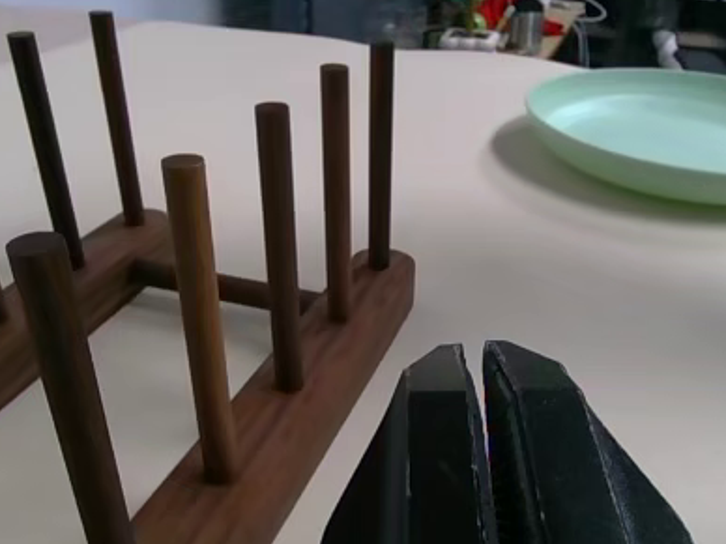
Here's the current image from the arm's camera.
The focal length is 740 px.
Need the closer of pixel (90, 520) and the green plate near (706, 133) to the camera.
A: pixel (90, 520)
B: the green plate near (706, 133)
A
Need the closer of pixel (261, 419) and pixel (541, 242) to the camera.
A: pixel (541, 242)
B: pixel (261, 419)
B
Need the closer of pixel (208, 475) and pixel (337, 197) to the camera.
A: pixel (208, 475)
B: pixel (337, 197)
A
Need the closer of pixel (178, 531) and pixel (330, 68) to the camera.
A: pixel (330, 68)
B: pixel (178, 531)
B
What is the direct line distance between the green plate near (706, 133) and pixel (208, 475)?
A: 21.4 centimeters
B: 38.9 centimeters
B
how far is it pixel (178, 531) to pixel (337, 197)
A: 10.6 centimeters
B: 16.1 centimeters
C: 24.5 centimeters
A
